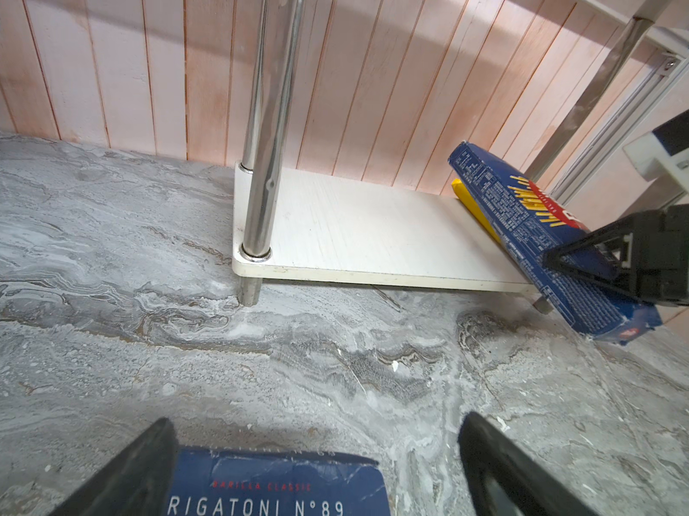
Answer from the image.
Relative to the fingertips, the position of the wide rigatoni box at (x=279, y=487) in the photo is lower.
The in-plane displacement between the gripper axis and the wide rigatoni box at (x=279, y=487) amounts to 19 mm left and 77 mm down.
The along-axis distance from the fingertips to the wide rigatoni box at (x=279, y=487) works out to 25 mm.
